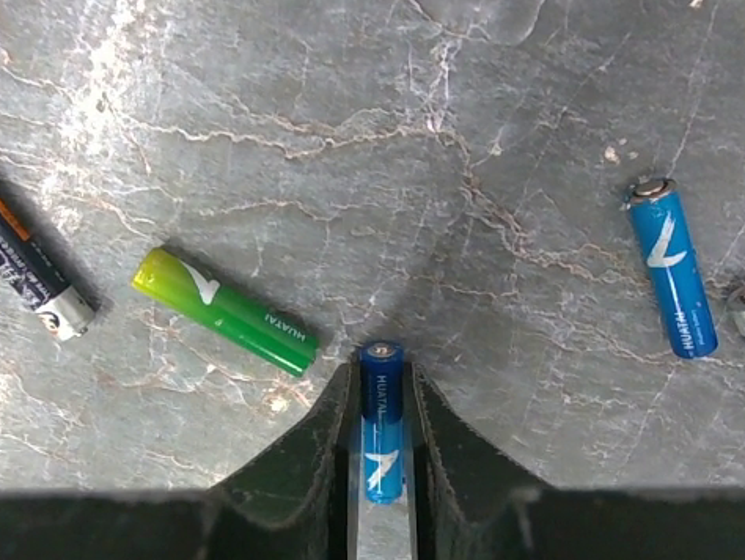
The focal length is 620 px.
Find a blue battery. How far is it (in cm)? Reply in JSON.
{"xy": [654, 203], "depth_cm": 12.7}
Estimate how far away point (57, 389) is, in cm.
15.2
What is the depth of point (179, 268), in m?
0.133
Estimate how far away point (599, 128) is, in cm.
13.0
